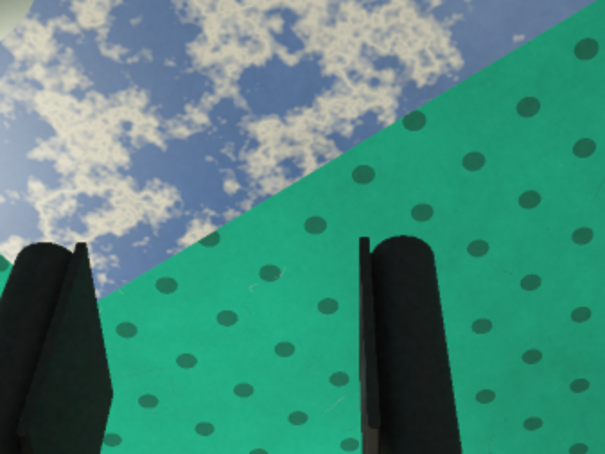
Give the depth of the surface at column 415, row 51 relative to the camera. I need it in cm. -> 35.1 cm.
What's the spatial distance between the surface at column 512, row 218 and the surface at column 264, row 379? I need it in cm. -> 12.3 cm.
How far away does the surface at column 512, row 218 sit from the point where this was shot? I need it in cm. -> 39.4 cm.
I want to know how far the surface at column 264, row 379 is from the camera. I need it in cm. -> 44.0 cm.
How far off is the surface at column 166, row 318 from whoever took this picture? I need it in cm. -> 41.9 cm.
